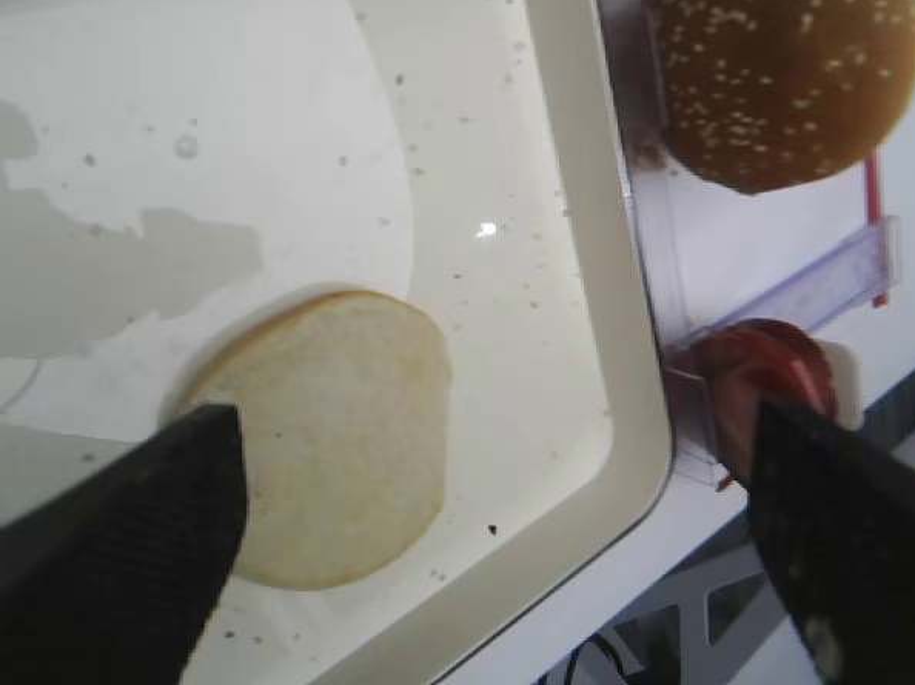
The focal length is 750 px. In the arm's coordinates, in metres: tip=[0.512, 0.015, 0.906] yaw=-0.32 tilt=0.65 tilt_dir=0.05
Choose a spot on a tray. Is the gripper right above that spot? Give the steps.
Tray: pixel (416, 150)
Going straight down, the gripper lands at: (270, 337)
Gap right in the image ≈ 0.051 m
Gap up in the image ≈ 0.051 m
Image right, in the arm's axes = (cos(yaw), sin(yaw)) = (cos(-0.32), sin(-0.32)) = (0.949, -0.315)
Image up, in the arm's axes = (-sin(yaw), cos(yaw)) = (0.315, 0.949)
Move = gap right · image right + gap up · image up = 0.051 · (0.949, -0.315) + 0.051 · (0.315, 0.949) = (0.064, 0.032) m
New position = tip + move = (0.512, 0.015) + (0.064, 0.032) = (0.576, 0.047) m
Length of the move = √(0.064² + 0.032²) = 0.072 m
Lined up (within 0.02 m)? 0.072 ≥ 0.02, so no
